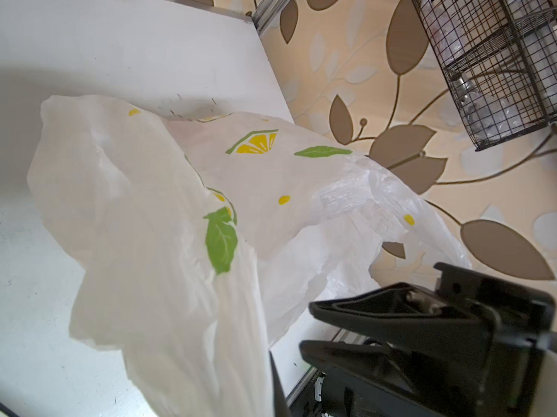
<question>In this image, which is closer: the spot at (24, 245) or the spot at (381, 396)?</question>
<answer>spot at (381, 396)</answer>
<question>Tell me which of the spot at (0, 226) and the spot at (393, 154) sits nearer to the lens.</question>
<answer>spot at (0, 226)</answer>
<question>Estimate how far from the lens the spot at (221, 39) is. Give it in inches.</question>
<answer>22.2</answer>
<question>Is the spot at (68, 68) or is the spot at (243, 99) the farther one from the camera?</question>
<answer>spot at (243, 99)</answer>
